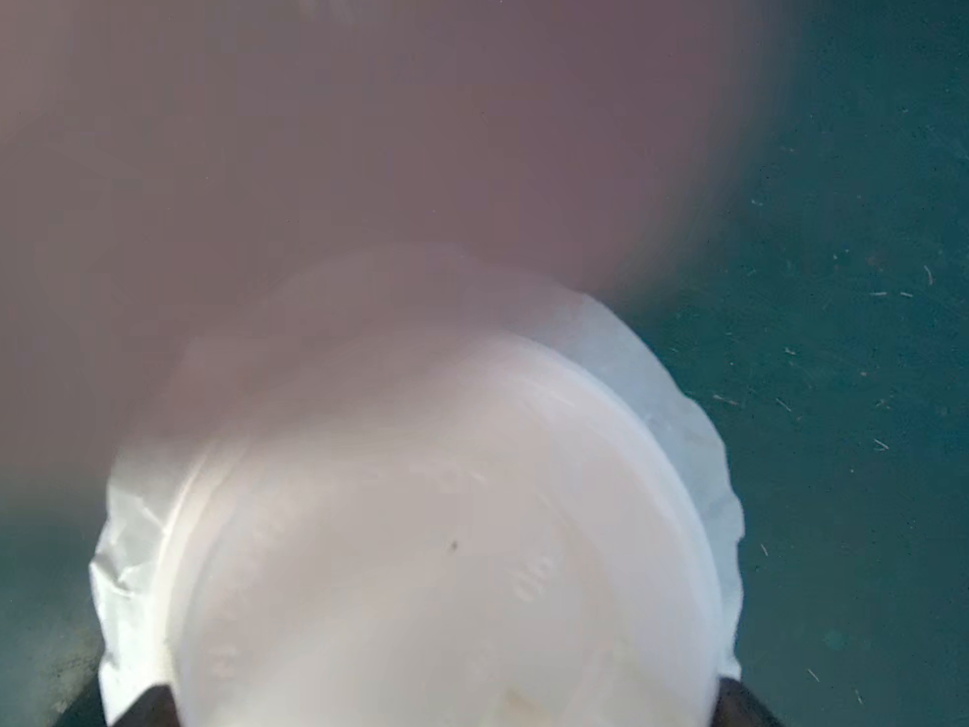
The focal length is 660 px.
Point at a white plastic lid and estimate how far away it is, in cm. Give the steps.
Location: (435, 560)
Endpoints: (169, 656), (725, 656)
Apparent size = 725 - 169 = 556 px
Real size ≈ 7.8 cm
Depth = focal length × real size / apparent size = 660 × 7.8 / 556 = 9.3 cm
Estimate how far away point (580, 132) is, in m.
0.278
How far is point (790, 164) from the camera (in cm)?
27.5
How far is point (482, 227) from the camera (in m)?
0.281
